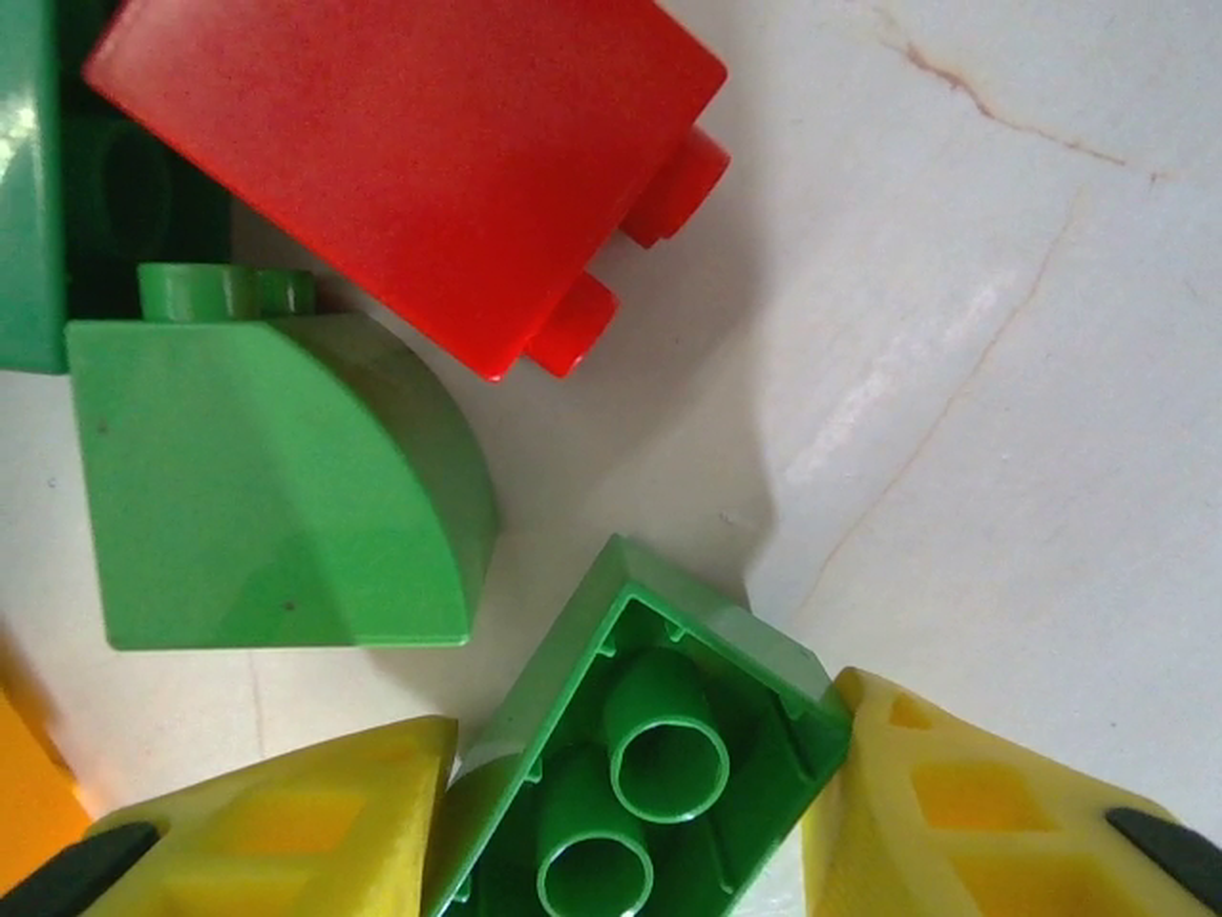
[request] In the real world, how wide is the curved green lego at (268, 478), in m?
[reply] 0.040 m
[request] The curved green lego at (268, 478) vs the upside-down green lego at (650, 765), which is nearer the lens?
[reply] the curved green lego
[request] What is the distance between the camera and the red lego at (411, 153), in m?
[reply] 0.058 m
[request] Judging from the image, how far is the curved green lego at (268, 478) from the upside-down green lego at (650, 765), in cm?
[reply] 5.6 cm
